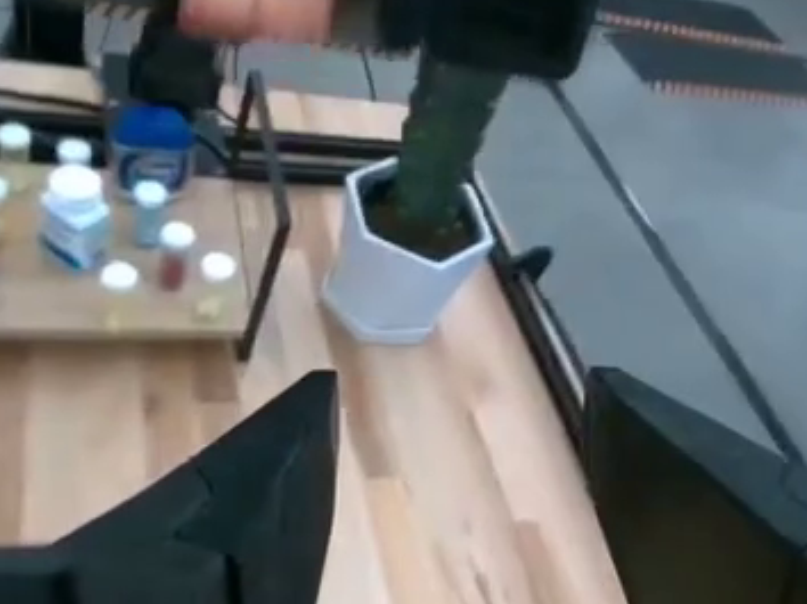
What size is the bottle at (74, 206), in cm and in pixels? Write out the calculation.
Real span ≈ 8.6 cm
Endpoints: (74, 167), (74, 270)
Apparent span = 270 - 167 = 103 px
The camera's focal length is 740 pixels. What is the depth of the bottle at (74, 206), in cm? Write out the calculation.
Depth = focal length · real span / apparent span = 740 · 8.6 / 103 = 61.8 cm
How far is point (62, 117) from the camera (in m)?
0.77
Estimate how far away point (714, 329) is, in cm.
234.3
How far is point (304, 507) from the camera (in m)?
0.09
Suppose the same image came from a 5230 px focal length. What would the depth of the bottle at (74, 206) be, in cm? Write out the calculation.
Depth = focal length · real span / apparent span = 5230 · 8.6 / 103 = 436.7 cm
